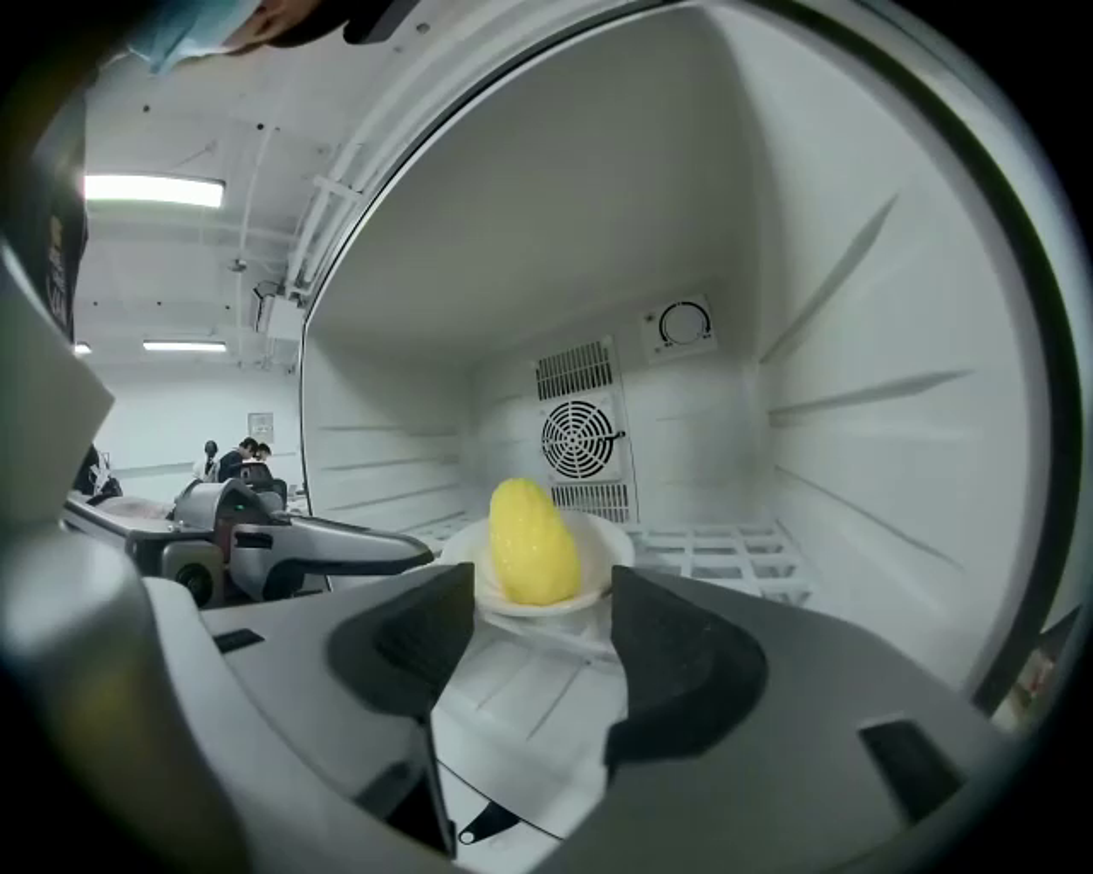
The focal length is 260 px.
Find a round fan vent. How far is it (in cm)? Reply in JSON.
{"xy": [578, 436], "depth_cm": 26.8}
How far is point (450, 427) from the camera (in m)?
0.344
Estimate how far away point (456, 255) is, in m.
0.162
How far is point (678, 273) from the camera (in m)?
0.183
